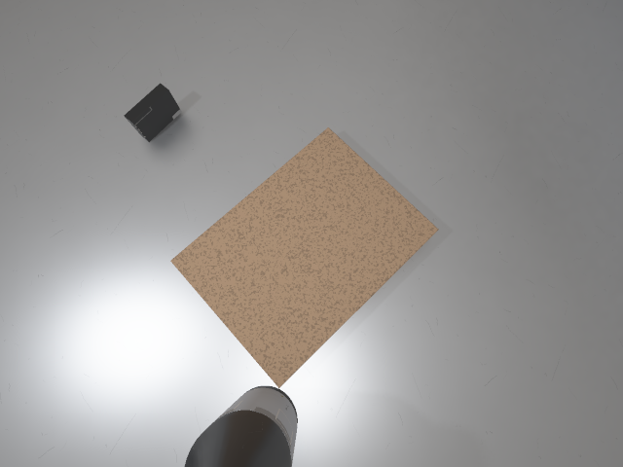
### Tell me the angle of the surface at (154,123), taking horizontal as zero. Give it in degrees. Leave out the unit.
90

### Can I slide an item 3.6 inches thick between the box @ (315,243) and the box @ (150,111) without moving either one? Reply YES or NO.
YES.

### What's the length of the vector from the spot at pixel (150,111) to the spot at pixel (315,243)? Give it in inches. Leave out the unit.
9.2

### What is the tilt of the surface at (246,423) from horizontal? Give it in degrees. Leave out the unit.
63

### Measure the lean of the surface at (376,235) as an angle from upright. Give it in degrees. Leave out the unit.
90

